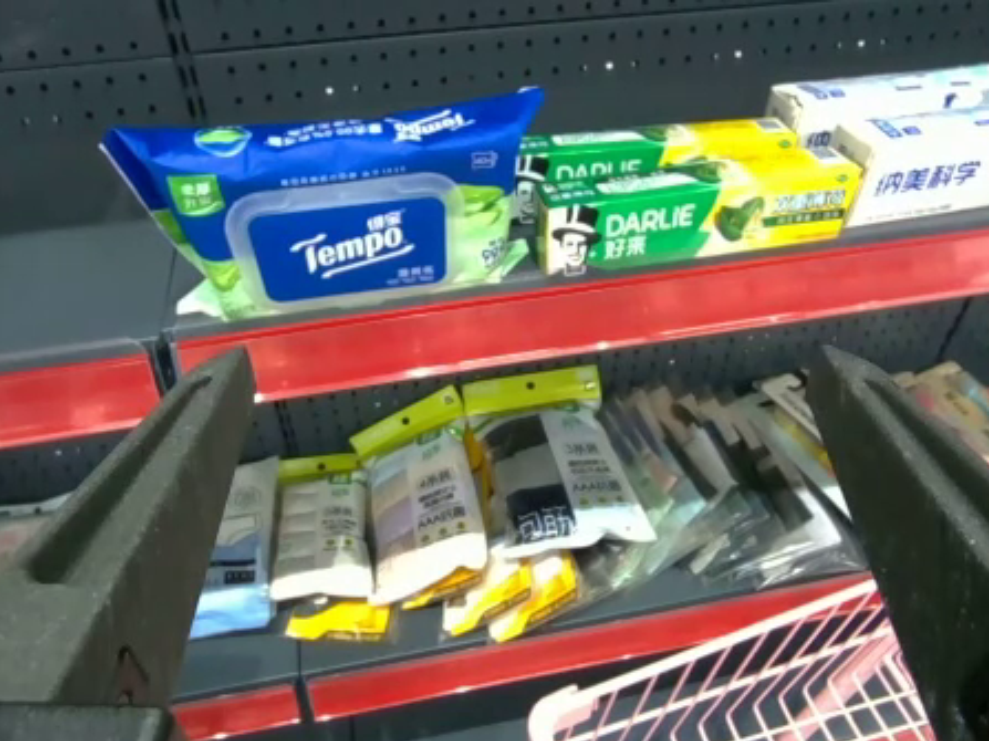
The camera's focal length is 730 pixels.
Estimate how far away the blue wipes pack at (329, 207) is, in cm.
36.9
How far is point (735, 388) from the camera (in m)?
1.091
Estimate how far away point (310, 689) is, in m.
0.769
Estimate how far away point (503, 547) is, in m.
0.817
